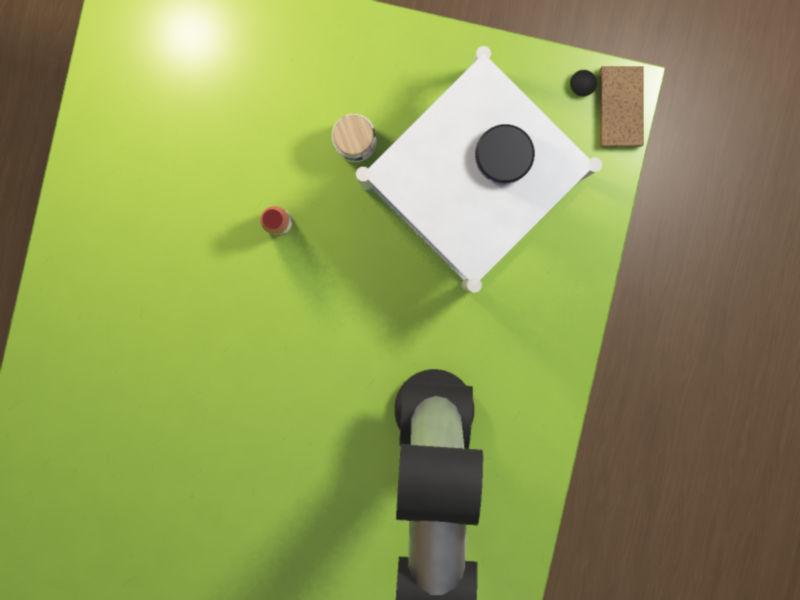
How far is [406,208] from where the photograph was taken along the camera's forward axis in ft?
7.81

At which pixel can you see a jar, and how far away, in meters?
(354, 138), 2.491 meters

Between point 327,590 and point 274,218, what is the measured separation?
1.994 feet

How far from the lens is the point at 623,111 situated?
2.58 meters

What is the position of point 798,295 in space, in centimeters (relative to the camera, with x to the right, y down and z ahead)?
(81.8, -0.9, 336.6)

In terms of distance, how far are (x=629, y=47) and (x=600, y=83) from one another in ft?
2.63

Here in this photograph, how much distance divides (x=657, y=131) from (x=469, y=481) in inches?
59.13

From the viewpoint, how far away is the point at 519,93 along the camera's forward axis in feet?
7.80

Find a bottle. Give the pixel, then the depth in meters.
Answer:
(276,220), 2.479 meters

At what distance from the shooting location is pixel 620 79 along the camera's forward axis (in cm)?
257.5

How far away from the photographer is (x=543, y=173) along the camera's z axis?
2379 mm

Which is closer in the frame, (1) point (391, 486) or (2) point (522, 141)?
(2) point (522, 141)

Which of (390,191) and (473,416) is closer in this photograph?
(390,191)

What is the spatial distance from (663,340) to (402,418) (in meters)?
1.09

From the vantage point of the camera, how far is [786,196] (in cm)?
336.4

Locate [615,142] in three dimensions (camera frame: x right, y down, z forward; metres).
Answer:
(0.338, -0.247, 2.576)

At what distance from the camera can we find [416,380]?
258.0cm

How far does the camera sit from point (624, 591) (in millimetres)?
3373

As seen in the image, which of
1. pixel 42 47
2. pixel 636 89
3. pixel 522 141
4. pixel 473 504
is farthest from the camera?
pixel 42 47
